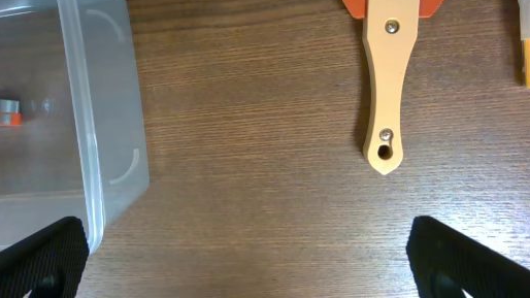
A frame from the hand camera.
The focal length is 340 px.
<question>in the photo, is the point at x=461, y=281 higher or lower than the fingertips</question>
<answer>Lower.</answer>
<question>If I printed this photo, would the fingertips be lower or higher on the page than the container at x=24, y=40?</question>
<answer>Lower.</answer>
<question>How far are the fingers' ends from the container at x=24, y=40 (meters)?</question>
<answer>Approximately 0.289 meters.</answer>
